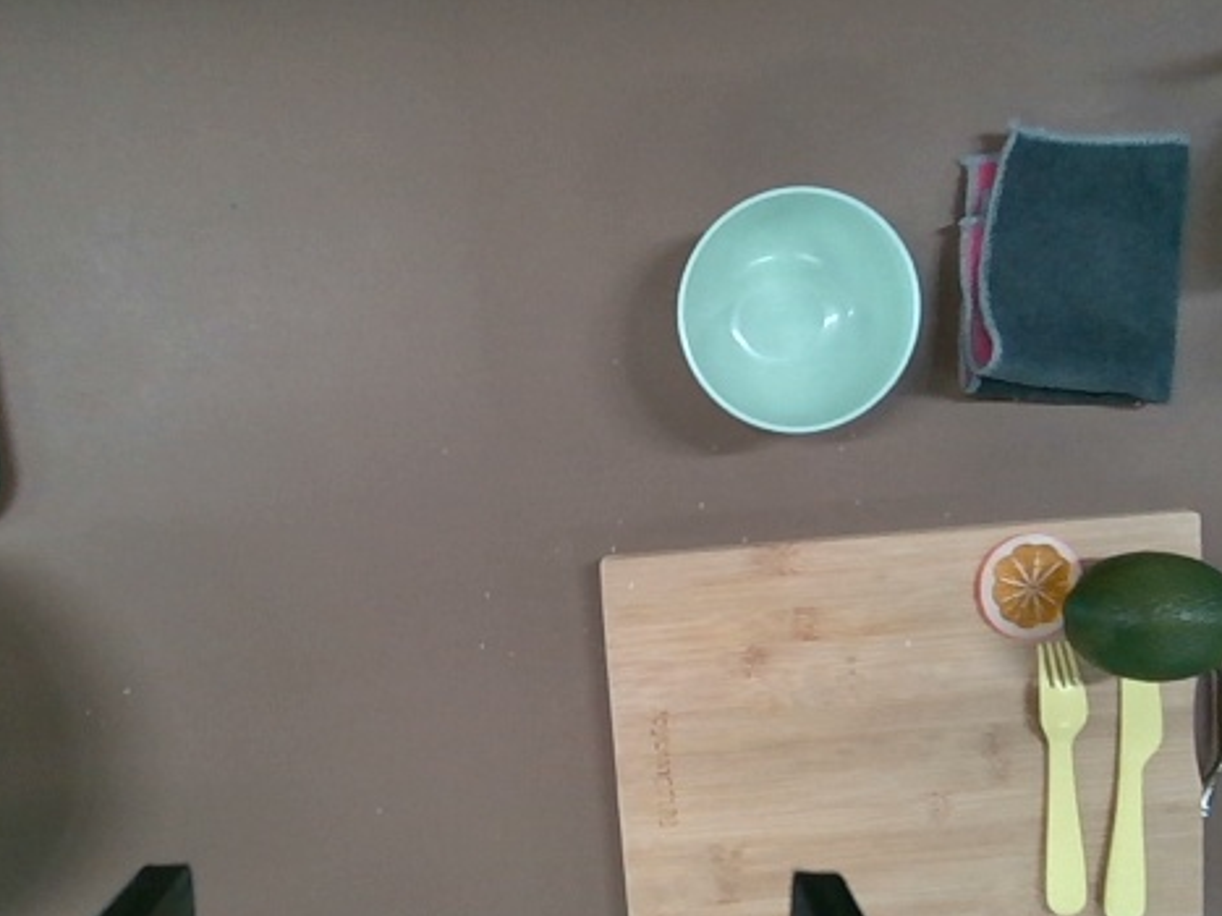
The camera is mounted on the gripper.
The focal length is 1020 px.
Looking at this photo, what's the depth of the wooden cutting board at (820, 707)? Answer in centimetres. Approximately 56.2 cm.
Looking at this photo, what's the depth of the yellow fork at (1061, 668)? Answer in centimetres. Approximately 55.1 cm.
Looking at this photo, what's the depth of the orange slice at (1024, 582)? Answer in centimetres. Approximately 54.7 cm.
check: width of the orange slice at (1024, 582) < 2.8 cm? nope
